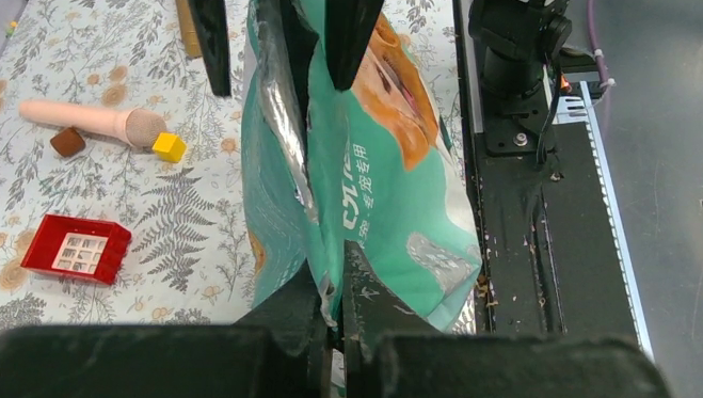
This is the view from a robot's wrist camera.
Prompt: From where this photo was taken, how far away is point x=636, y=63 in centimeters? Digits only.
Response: 52.1

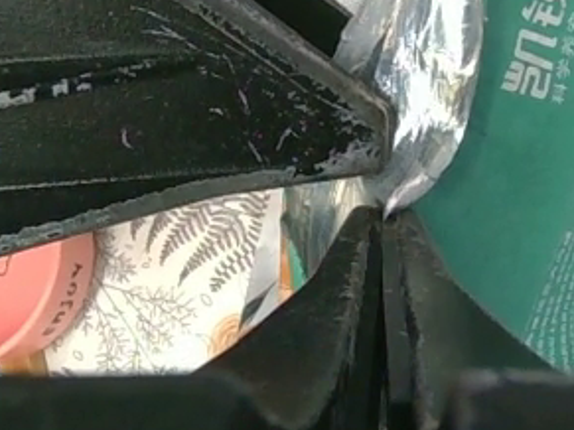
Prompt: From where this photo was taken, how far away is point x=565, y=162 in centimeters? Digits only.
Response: 15.4

